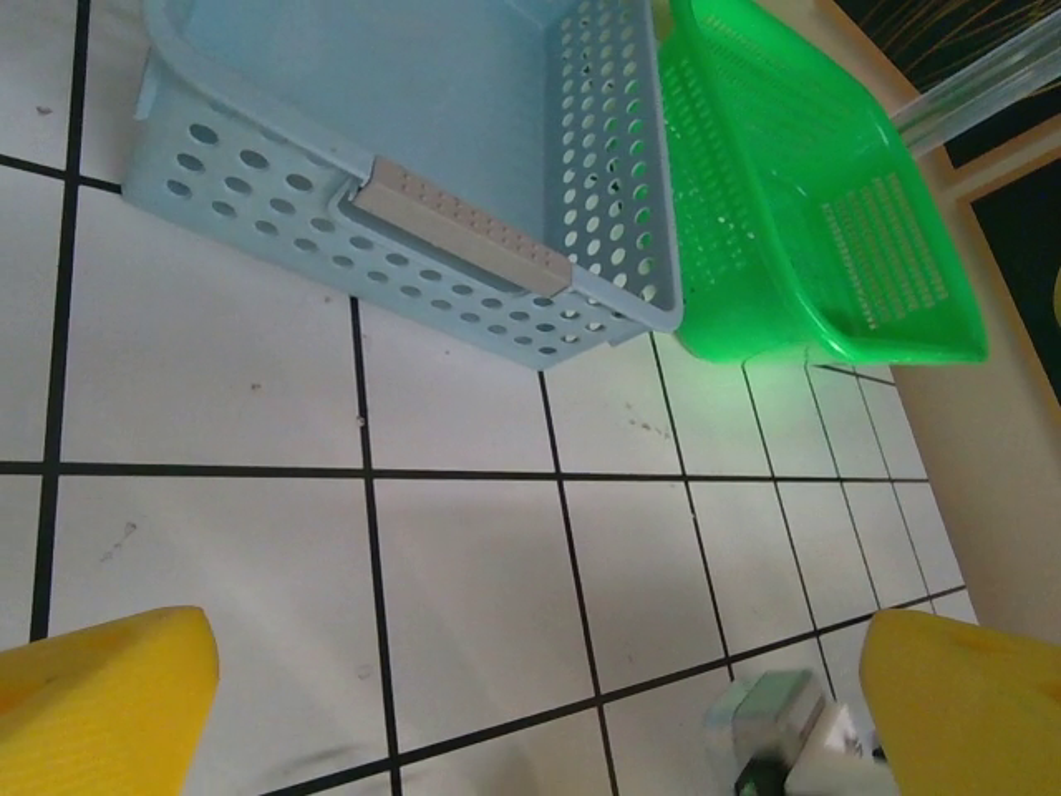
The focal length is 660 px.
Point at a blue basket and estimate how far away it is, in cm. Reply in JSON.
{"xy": [415, 214], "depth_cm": 20.1}
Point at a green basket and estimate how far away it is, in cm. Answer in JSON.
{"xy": [796, 214], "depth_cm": 62.8}
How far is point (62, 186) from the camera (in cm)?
21.3
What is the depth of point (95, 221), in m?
0.216
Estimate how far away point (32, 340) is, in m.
0.193
